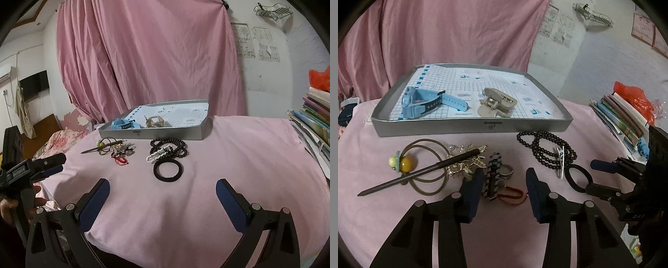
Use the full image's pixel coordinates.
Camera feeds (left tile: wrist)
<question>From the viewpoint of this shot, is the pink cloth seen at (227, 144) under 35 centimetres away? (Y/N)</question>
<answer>Y</answer>
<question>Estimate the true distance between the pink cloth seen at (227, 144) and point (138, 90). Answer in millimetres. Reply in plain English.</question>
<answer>Measured in 3D, the distance from the pink cloth seen at (227, 144) to point (138, 90) is 885 millimetres.</answer>
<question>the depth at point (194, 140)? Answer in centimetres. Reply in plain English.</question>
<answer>Point (194, 140) is at a depth of 27.7 centimetres.</answer>
